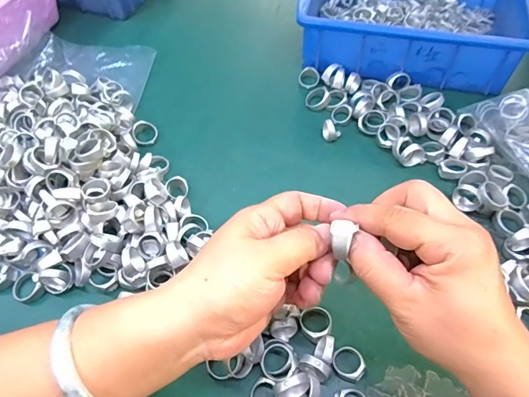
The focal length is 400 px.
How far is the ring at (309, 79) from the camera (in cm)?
46.2
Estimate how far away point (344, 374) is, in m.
0.286
